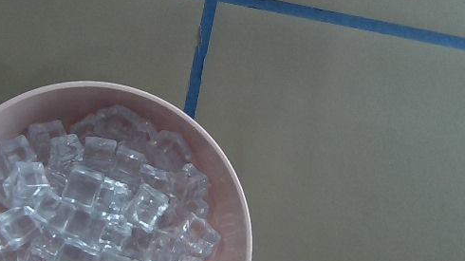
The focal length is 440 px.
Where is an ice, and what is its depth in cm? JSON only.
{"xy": [40, 133], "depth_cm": 31.3}
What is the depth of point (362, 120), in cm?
36.8
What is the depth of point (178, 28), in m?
0.365
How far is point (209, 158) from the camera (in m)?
0.294
